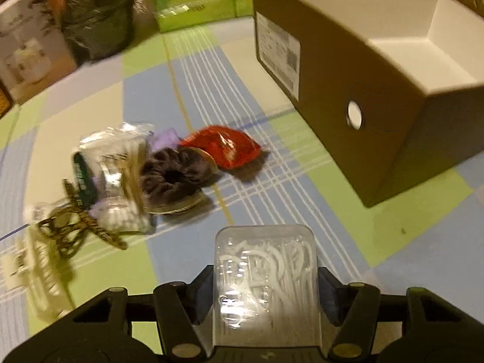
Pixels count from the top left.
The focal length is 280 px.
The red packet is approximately 0.030 m in width.
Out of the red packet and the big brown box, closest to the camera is the big brown box.
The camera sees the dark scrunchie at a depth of 0.192 m.
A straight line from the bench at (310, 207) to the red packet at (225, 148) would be 0.079 m long.
